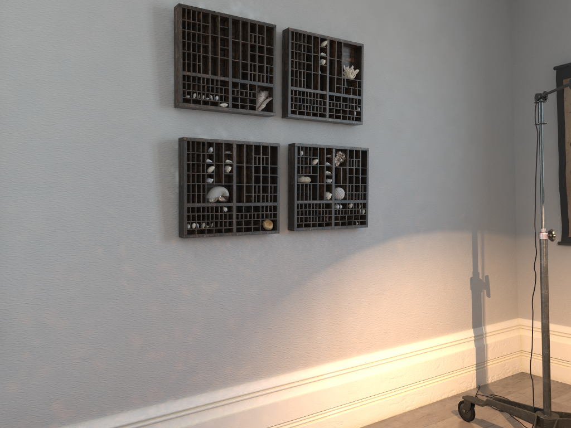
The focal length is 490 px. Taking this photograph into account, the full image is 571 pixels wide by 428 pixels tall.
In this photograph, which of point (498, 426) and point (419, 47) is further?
point (419, 47)

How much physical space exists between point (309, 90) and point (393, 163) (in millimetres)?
705

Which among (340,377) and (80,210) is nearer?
(80,210)

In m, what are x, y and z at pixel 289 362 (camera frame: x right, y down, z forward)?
(0.02, 0.73, 2.37)

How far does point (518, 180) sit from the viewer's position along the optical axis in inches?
134

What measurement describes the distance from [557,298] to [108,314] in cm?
277

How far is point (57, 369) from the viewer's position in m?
1.81

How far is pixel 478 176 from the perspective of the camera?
3198 mm

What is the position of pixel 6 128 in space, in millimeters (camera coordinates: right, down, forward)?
(-974, -288, 1730)

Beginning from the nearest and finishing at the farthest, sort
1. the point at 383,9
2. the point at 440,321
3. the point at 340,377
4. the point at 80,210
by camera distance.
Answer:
the point at 80,210, the point at 340,377, the point at 383,9, the point at 440,321

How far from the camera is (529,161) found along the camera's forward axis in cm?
334

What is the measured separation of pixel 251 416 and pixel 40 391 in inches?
34.8

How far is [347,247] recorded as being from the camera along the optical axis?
8.46 feet

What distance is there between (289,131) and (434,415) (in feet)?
5.63

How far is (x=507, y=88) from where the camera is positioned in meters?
3.38

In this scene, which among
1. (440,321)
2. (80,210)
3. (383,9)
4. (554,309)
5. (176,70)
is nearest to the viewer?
(80,210)

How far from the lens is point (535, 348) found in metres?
3.28

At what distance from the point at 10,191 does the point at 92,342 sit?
629mm

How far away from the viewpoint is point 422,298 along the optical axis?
9.48 ft

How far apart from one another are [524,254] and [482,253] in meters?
0.39

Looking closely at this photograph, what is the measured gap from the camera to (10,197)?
1.73 m

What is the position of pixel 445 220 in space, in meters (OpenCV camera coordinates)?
(0.98, 0.06, 3.01)

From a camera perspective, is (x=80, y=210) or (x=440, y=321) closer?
(x=80, y=210)
